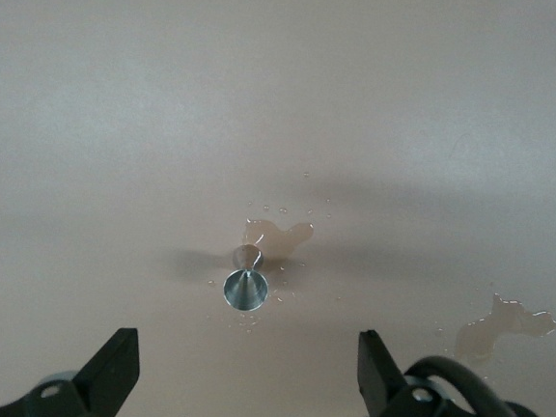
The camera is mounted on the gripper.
* **point (376,94) z distance from camera (cm):** 49
* **depth at point (456,78) (cm):** 49
* **depth reading for point (131,117) (cm):** 48
* **measured depth of point (189,94) (cm):** 48
* **point (288,281) distance to camera (cm):** 52
* **point (48,199) depth (from camera) (cm):** 49
* **point (372,297) observed depth (cm):** 53
